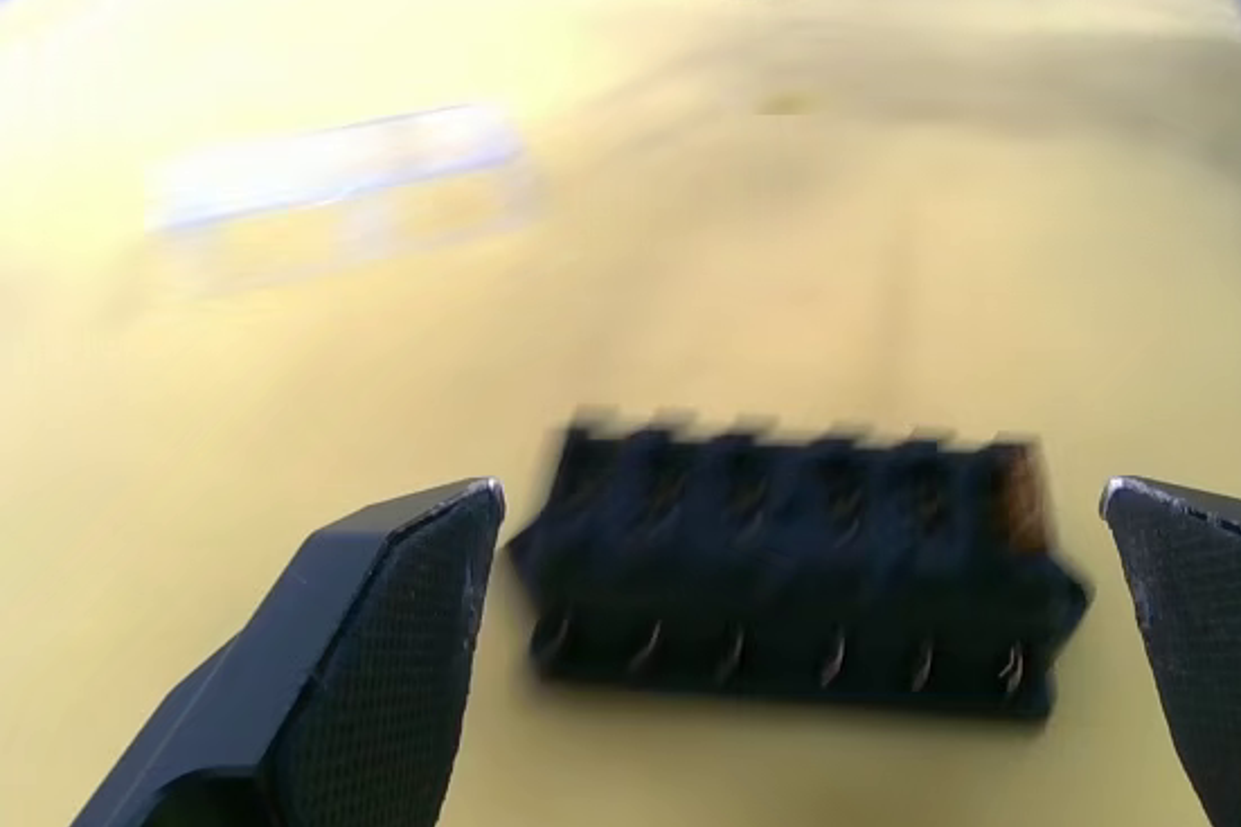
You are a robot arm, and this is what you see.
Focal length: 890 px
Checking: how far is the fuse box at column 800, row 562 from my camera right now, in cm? 15.0 cm.
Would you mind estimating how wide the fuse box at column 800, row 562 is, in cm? 4.8 cm.
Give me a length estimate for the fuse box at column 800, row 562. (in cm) 10.1 cm.
